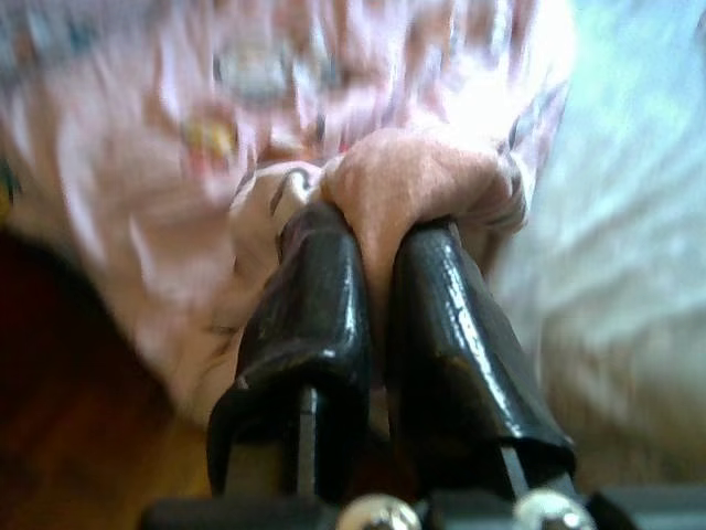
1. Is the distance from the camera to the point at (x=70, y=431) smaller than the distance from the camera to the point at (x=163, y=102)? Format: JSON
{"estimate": false}
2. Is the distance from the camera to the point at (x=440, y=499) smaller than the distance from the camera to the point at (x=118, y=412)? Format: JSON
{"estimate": true}
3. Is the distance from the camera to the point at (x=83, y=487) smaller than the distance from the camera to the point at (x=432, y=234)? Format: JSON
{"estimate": false}
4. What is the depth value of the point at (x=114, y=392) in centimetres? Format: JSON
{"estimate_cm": 87.9}
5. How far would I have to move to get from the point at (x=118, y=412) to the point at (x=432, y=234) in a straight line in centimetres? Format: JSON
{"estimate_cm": 97.3}
